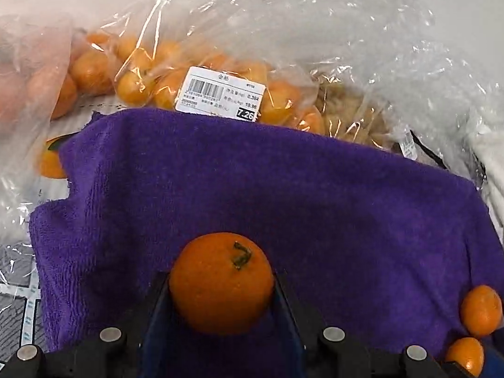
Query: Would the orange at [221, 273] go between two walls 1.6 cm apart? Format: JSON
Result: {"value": false}
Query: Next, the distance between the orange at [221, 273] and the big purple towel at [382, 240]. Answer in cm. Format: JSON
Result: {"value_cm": 14}
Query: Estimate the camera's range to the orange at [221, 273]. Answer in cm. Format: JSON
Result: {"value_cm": 10}
